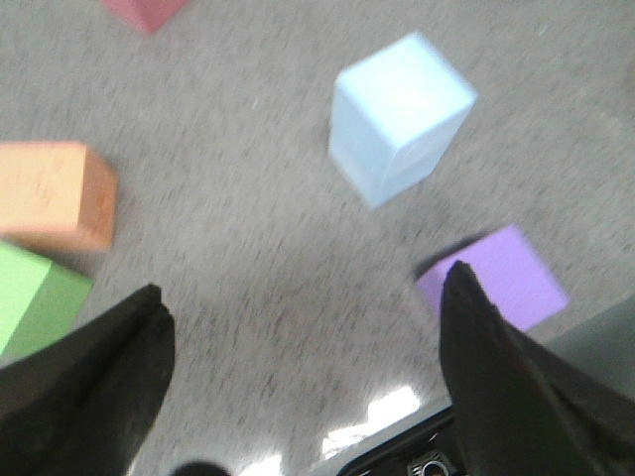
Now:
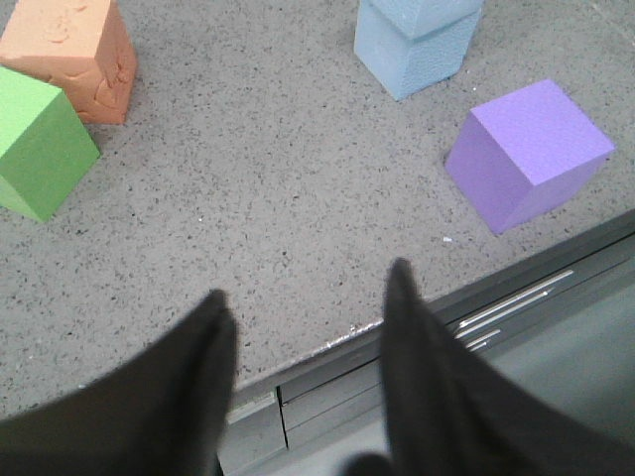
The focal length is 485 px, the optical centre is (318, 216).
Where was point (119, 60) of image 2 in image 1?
[100, 196]
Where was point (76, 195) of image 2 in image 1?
hidden
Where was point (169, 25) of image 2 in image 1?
[145, 128]
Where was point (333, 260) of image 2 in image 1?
[314, 388]
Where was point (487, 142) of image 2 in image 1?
hidden
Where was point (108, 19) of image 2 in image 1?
[87, 171]
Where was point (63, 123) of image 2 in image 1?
[55, 288]
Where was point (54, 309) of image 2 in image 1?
hidden
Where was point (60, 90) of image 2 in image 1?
[49, 266]
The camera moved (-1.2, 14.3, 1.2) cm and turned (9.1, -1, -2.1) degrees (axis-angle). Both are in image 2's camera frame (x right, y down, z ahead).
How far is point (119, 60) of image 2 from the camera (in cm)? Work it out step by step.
Match in image 1: (100, 196)
Lens distortion: small
Corrected for the turn = (100, 196) rotated by (-9.1, 1, 2.1) degrees = (109, 265)
Parallax in y = 265 - 60 = 205 px
Pixels from centre = 265 - 216 = 49 px
Depth = (focal length * move down - pixels from centre * move ahead) / parallax = (485 * 14.3 - 49 * 1.2) / 205 = (6935.5 - 58.8) / 205 = 6876.7 / 205 = 33.5 cm
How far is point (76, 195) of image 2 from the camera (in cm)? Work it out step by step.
Match in image 1: hidden, so can't triangulate
Depth by eye ≈ 31.7 cm
